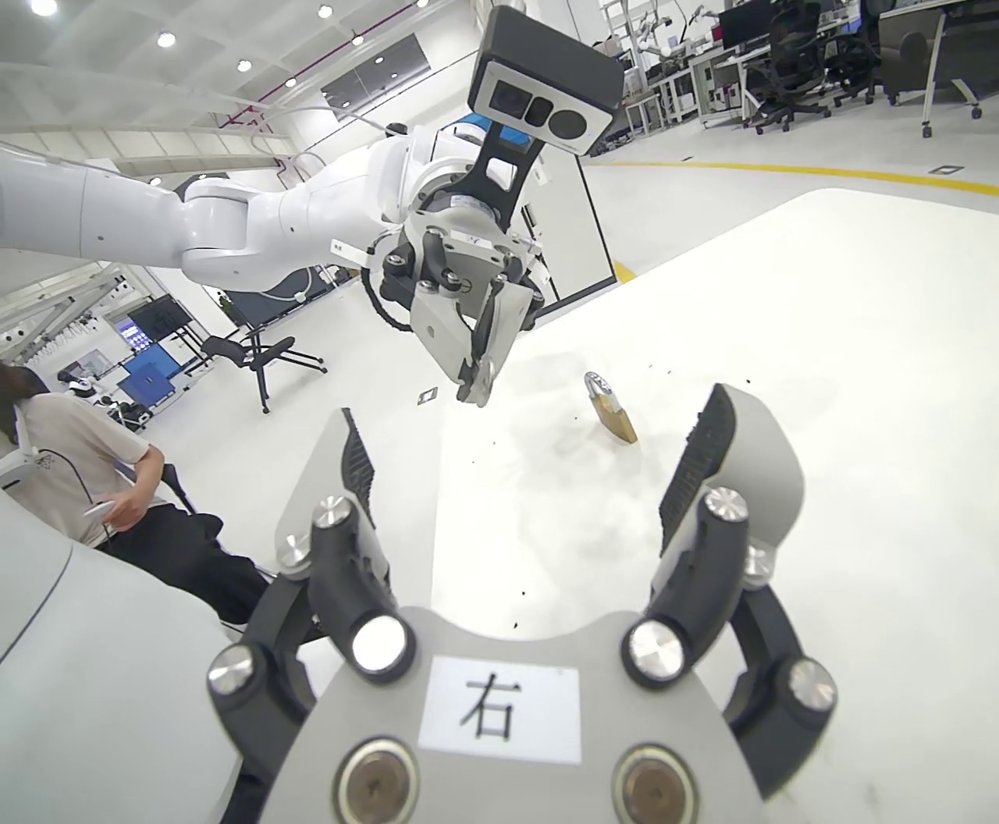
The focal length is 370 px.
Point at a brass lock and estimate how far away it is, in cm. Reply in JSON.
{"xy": [611, 411], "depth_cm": 29.0}
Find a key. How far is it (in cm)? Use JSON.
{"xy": [482, 375], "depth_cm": 16.3}
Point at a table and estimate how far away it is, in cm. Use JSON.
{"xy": [857, 352], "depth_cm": 25.7}
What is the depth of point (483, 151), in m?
0.218
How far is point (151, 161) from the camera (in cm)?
450.4
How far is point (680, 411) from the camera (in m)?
0.300
